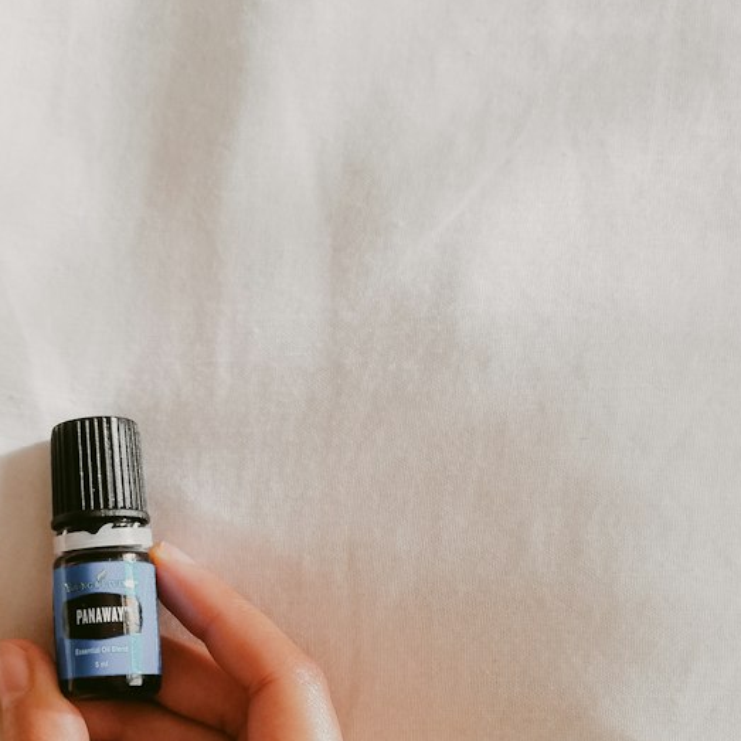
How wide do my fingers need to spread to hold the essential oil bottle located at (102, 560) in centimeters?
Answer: about 1.9 cm
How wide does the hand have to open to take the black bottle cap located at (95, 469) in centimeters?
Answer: about 1.9 cm
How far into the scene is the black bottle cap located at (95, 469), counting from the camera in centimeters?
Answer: about 40.8 cm
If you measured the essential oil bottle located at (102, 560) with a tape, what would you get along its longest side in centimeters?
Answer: about 5.8 cm
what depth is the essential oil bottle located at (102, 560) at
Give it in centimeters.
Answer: about 40.6 cm
